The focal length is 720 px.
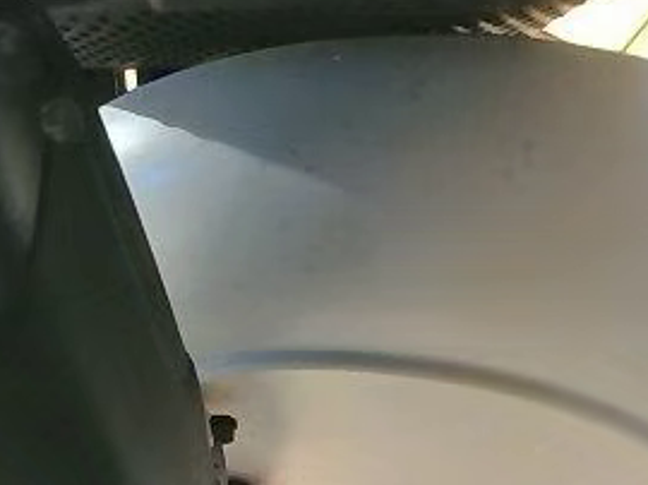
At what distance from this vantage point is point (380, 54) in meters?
0.090

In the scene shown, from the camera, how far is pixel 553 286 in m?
0.074

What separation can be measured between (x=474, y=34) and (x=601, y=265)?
0.033 m

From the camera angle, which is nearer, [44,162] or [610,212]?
[44,162]

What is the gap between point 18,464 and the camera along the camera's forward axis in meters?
0.057

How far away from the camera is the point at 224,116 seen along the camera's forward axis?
0.087m

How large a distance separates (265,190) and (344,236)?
11 millimetres

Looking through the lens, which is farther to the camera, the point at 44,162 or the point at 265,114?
the point at 265,114

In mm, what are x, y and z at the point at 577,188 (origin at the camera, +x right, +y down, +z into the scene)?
(23, -5, 74)

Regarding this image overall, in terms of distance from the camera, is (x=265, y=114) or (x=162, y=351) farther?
(x=265, y=114)

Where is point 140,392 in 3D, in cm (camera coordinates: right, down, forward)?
(-1.6, 1.3, 5.8)

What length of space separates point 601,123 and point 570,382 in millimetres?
26

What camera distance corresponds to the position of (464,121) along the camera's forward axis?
0.082 metres

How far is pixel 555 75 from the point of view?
85mm

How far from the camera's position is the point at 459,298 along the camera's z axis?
74 millimetres

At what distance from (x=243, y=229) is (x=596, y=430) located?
5.2cm

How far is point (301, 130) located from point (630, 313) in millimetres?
38

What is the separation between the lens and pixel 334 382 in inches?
4.56

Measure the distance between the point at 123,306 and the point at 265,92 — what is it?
1.50 inches

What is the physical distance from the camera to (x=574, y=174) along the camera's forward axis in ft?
0.247

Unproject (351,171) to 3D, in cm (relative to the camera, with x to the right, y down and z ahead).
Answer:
(0.2, -0.7, 7.8)
